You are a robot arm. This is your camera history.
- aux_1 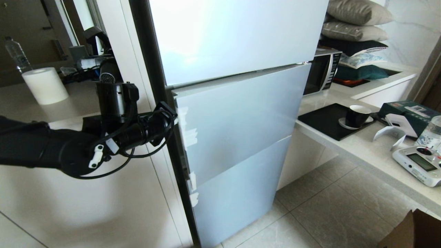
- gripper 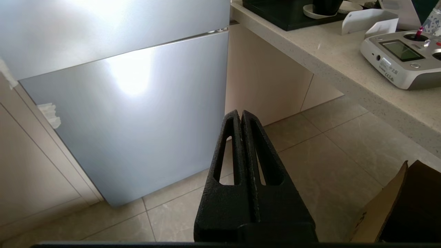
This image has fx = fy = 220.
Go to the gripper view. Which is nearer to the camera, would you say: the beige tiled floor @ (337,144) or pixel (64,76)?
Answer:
pixel (64,76)
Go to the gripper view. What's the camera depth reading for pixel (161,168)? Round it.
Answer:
104 centimetres
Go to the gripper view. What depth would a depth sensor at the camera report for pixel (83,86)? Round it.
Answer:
64 centimetres
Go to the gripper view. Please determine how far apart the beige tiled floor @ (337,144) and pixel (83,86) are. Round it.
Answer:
136 centimetres
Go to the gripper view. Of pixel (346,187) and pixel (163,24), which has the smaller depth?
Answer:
pixel (163,24)
